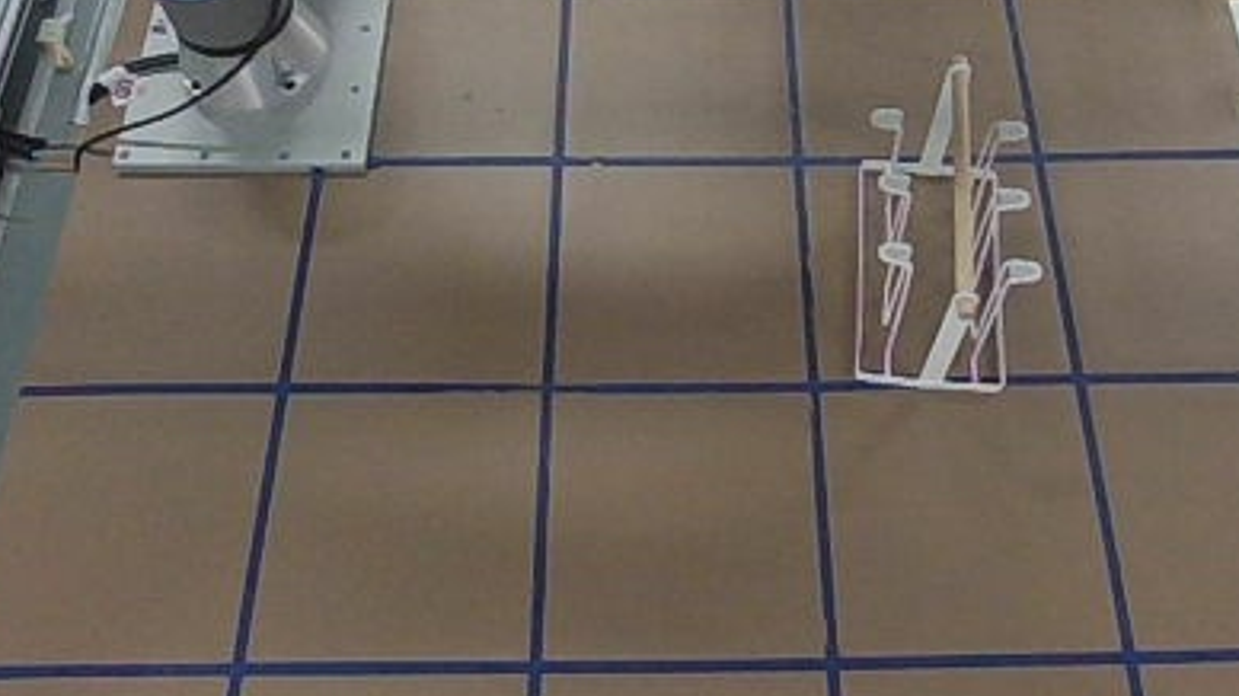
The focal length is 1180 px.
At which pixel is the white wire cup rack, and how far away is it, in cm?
(924, 285), 110.5 cm
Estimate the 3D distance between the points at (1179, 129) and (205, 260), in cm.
97.1
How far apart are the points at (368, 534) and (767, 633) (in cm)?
34.5
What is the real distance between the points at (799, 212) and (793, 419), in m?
0.21
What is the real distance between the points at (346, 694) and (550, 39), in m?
0.67
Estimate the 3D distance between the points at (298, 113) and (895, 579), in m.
0.73
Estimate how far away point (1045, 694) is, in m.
0.93
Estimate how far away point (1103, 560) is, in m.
0.98
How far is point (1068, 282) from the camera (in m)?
1.11
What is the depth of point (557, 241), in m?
1.14
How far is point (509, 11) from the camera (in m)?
1.27
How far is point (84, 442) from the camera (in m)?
1.04
